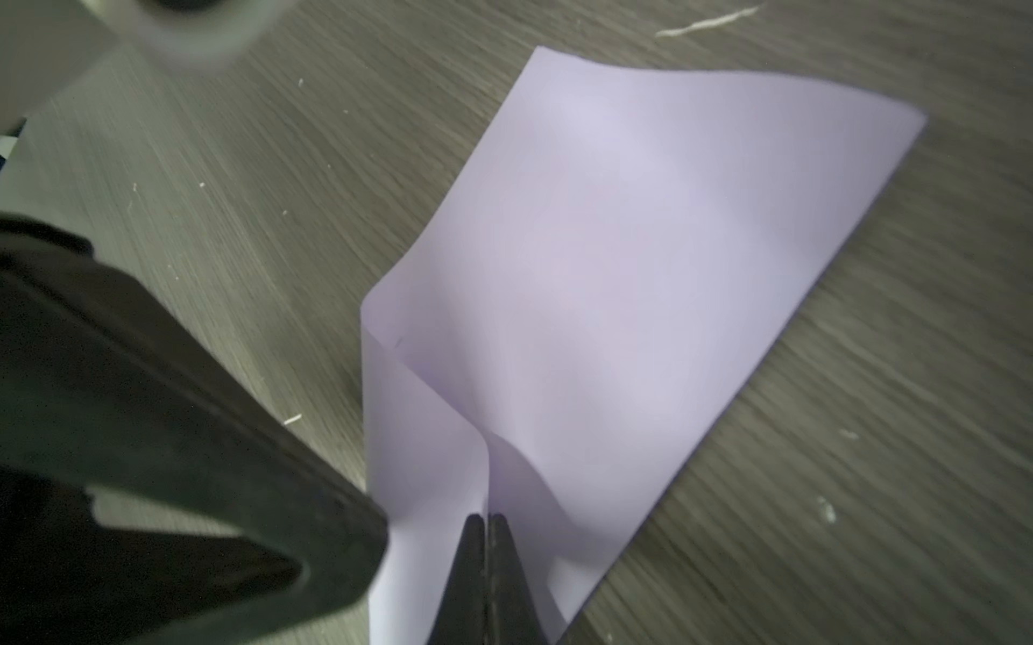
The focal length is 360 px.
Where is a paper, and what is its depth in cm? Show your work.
Pixel: (654, 205)
Edge pixels: (370, 612), (741, 72)
Size in pixels = √((741 − 370)² + (612 − 72)²) = 655 px
True size ≈ 17.3 cm
Distance = focal length × true size / size in pixels = 360 × 17.3 / 655 = 9.5 cm
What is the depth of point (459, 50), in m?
0.128
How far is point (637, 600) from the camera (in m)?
0.082
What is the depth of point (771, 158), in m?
0.083
